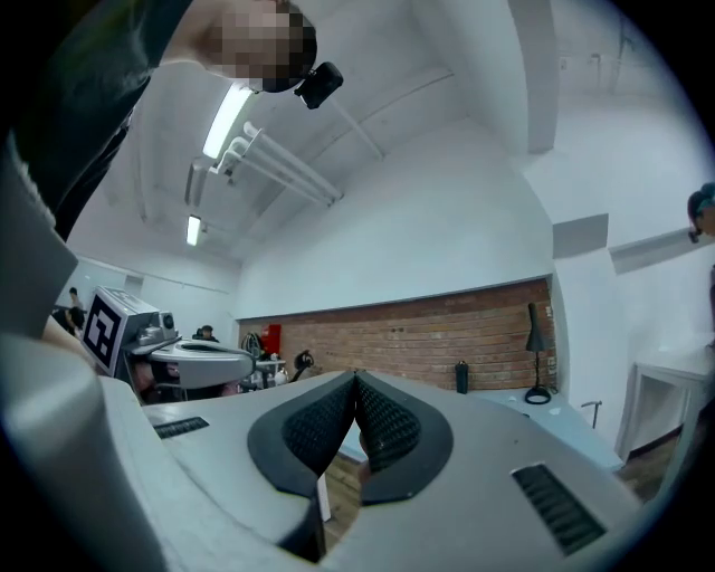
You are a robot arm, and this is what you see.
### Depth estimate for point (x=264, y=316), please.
~2.6 metres

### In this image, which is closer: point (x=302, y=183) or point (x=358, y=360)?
point (x=358, y=360)

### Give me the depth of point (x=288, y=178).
~1.7 metres

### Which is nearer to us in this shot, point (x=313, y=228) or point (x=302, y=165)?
point (x=302, y=165)

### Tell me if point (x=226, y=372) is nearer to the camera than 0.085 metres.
no

